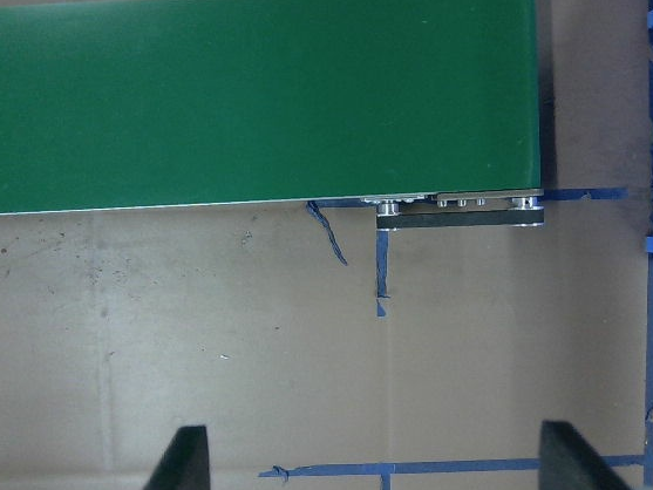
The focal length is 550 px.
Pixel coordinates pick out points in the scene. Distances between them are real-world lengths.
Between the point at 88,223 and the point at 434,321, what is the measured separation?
12.28 inches

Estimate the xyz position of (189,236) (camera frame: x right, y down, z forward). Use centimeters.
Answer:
(-11.9, -0.8, 47.3)

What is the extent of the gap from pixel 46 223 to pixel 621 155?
0.50 m

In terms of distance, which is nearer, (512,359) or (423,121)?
(423,121)

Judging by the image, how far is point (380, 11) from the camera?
391mm

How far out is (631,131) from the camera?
0.46 meters

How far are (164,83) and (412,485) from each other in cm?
39.6

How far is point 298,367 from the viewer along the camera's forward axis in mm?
481

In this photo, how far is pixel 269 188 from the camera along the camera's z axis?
1.307 ft

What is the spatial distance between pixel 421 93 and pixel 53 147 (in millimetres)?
271

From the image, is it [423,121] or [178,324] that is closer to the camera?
[423,121]

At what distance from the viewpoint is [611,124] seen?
46.4 centimetres

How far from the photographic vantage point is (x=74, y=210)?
0.40 metres

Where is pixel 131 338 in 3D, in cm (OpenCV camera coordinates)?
(-17.0, 8.2, 48.0)

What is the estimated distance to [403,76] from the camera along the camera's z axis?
39.5 cm

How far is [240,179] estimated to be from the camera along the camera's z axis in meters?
0.40

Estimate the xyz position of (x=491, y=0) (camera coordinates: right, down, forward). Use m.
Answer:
(0.119, -0.176, 0.390)

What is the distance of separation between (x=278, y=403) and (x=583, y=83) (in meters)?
0.38

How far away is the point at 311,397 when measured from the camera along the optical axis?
0.48m

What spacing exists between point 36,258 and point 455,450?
0.40 m

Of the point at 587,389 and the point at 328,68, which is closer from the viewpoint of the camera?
the point at 328,68
